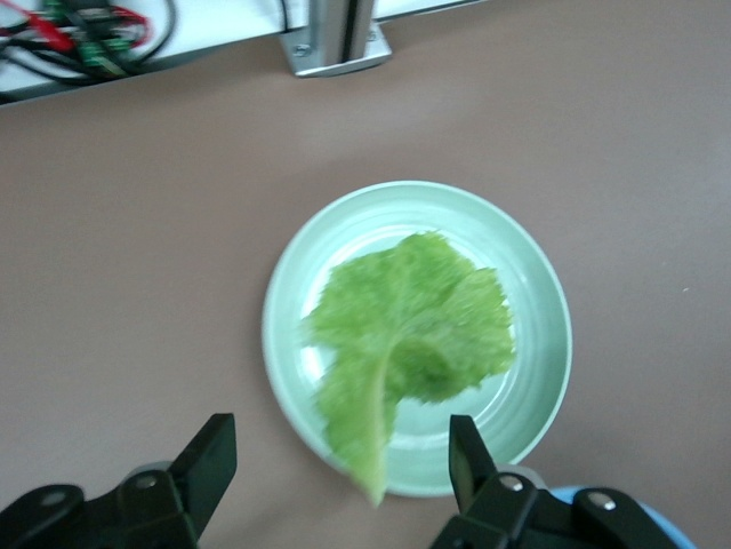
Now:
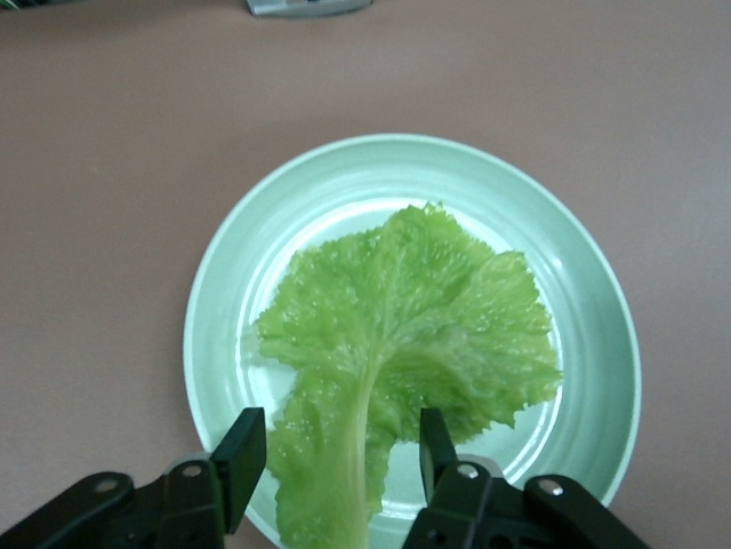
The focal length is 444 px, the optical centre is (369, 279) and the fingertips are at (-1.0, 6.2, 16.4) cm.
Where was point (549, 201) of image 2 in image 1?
[517, 231]
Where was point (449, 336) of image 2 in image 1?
[439, 329]
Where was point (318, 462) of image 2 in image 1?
[351, 409]
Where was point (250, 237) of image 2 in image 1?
[304, 257]
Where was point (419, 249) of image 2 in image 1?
[421, 266]
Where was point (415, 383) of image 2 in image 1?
[415, 360]
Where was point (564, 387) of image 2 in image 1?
[519, 363]
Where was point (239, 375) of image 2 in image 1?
[298, 352]
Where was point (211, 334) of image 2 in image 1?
[280, 326]
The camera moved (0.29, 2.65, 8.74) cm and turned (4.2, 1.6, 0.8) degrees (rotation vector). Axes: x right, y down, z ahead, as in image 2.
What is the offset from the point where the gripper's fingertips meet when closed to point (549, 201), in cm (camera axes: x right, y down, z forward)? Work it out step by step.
Match in image 1: (517, 231)
Lens distortion: small
Without the rotation = (517, 231) rotated by (-4.2, -1.6, -0.8) degrees = (502, 262)
Disparity in y = 262 − 201 = 61 px
Pixels from centre = 262 − 279 = -17 px
Depth = (focal length × move down − pixels from centre × move ahead) / disparity = (444 × 2.65 − (-17) × 8.74) / 61 = (1176.6 − (-148.58)) / 61 = 1325.18 / 61 = 21.7 cm
Right of the camera = (x − centre x) × depth / focal length = (549 − 369) × 21.7 / 444 = 8.8 cm
Down from the camera = (y − centre y) × depth / focal length = (201 − 279) × 21.7 / 444 = -3.8 cm
Offset = (right, down, depth) − fingertips = (8.8, -3.8, 21.7) − (-1.0, 6.2, 16.4) = (9.8, -10.0, 5.3) cm
Would closing now pinch that exact spot? no
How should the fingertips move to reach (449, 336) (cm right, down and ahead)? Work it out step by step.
Match in image 1: (439, 329)
Lens distortion: small
Without the rotation = (439, 329) rotated by (-4.2, -1.6, -0.8) degrees = (428, 361)
Disparity in y = 361 − 336 = 25 px
Pixels from centre = 361 − 279 = 82 px
Depth = (focal length × move down − pixels from centre × move ahead) / disparity = (444 × 2.65 − 82 × 8.74) / 25 = (1176.6 − 716.68) / 25 = 459.92 / 25 = 18.4 cm
Right of the camera = (x − centre x) × depth / focal length = (449 − 369) × 18.4 / 444 = 3.3 cm
Down from the camera = (y − centre y) × depth / focal length = (336 − 279) × 18.4 / 444 = 2.4 cm
Offset = (right, down, depth) − fingertips = (3.3, 2.4, 18.4) − (-1.0, 6.2, 16.4) = (4.3, -3.8, 2.0) cm
Would closing now pinch that exact spot? no
